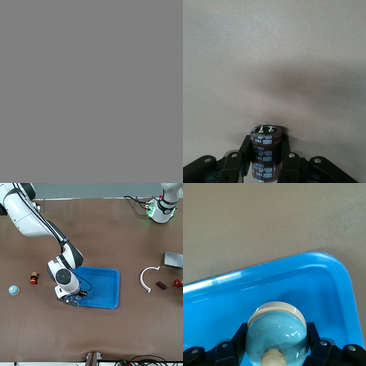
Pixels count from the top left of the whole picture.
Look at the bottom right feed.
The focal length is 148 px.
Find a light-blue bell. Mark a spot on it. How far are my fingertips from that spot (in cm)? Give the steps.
Where the fingertips would meet: at (277, 328), depth ≈ 16.4 cm
Light-blue bell: at (277, 331), depth ≈ 11.9 cm
Ahead = object depth − fingertip depth = 11.9 − 16.4 = -4.5 cm
Right of the fingertips ≈ 0.2 cm
Down from the fingertips ≈ -1.4 cm
Distance = √(ahead² + right² + down²) = √((-4.5)² + 0.2² + (-1.4)²) = 4.7 cm
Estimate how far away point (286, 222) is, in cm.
16.5
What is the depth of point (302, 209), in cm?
16.2
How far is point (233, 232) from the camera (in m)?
0.171
